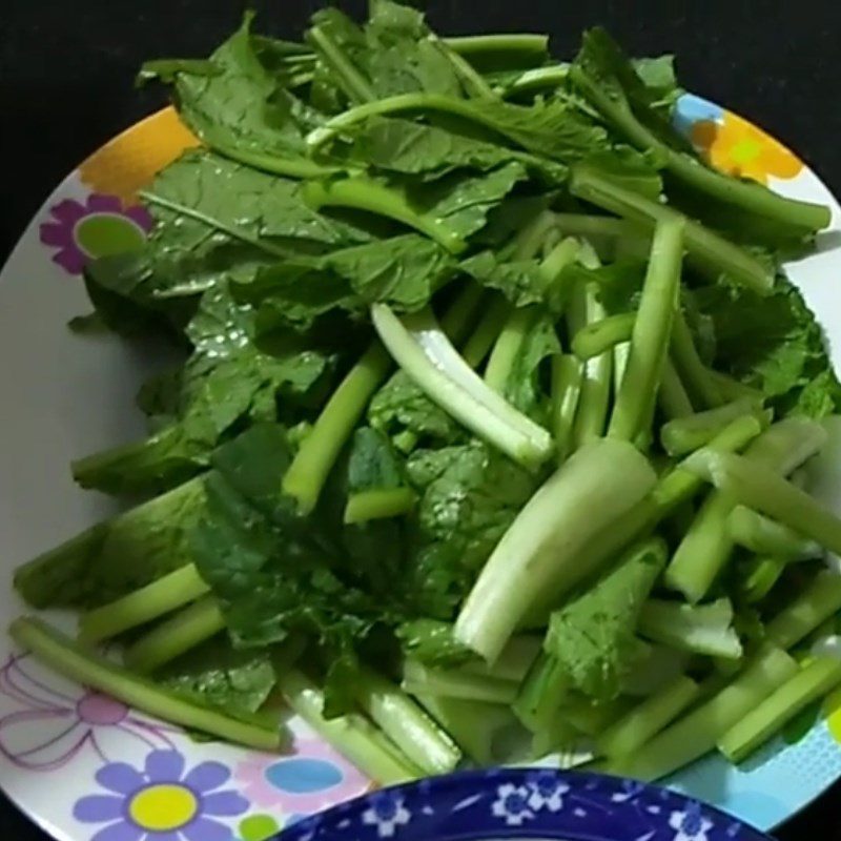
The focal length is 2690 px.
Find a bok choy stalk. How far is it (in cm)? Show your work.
Pixel: (552, 541)
Endpoints: (464, 642), (632, 447)
Apparent span = √((632 - 464)² + (642 - 447)²) = 257 px
Actual span ≈ 7.3 cm
Depth = focal length · actual span / apparent span = 2690 · 7.3 / 257 = 76.4 cm
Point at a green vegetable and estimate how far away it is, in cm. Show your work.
Pixel: (139, 689)
Endpoints: (8, 630), (278, 747)
Apparent span = √((278 - 8)² + (747 - 630)²) = 294 px
Actual span ≈ 8.5 cm
Depth = focal length · actual span / apparent span = 2690 · 8.5 / 294 = 77.8 cm
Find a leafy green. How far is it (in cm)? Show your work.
Pixel: (604, 623)
Endpoints: (573, 686), (655, 539)
Apparent span = √((655 - 573)² + (686 - 539)²) = 168 px
Actual span ≈ 4.7 cm
Depth = focal length · actual span / apparent span = 2690 · 4.7 / 168 = 75.3 cm
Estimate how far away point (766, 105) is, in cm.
100.3
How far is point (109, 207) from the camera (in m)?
0.912
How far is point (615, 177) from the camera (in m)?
0.826
